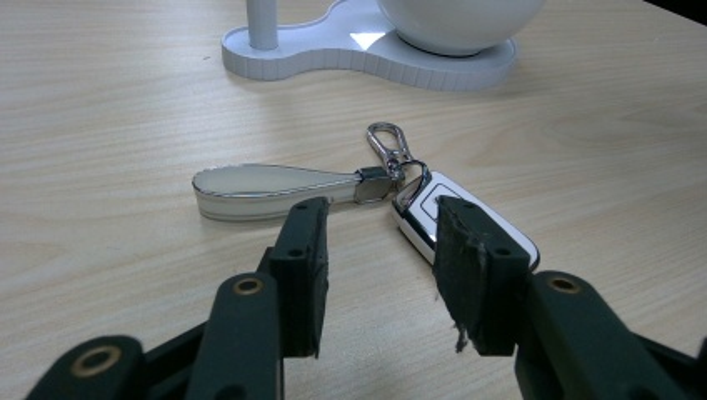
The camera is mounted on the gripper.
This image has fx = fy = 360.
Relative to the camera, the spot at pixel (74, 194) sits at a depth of 0.159 m.
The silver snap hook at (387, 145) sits 0.212 m from the camera.
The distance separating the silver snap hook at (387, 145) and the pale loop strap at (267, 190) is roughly 0.085 m.
